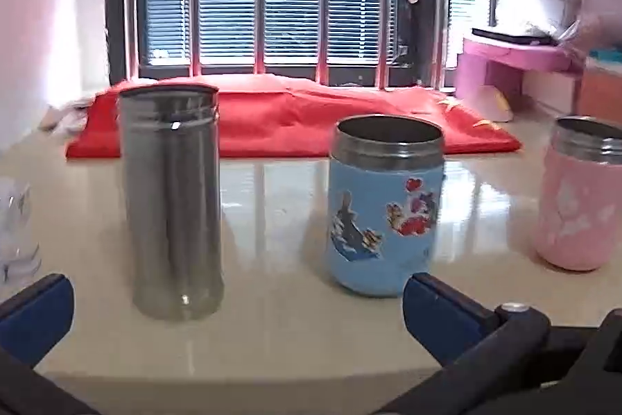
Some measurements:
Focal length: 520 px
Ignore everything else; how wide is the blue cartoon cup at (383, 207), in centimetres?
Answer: 7.8
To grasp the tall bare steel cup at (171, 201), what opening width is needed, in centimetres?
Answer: 6.1
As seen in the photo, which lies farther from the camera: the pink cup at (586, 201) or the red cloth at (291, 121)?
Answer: red cloth
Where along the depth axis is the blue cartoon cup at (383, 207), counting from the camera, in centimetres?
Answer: 32.5
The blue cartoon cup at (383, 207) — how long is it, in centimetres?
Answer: 13.3
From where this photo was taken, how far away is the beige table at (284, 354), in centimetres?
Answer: 30.2
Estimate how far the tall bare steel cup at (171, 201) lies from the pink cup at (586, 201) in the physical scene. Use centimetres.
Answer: 31.6
